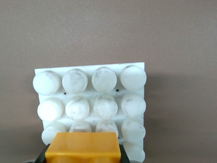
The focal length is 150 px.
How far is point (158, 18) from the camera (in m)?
0.166
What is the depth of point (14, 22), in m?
0.168
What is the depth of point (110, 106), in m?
0.167
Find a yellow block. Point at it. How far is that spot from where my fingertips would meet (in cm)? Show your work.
Where the fingertips would meet: pixel (85, 150), depth ≈ 16.4 cm
Yellow block: pixel (82, 152), depth ≈ 12.0 cm
Ahead = object depth - fingertip depth = 12.0 - 16.4 = -4.4 cm
Right of the fingertips ≈ 0.0 cm
Down from the fingertips ≈ -1.5 cm
Distance = √(ahead² + right² + down²) = √((-4.4)² + 0.0² + (-1.5)²) = 4.6 cm
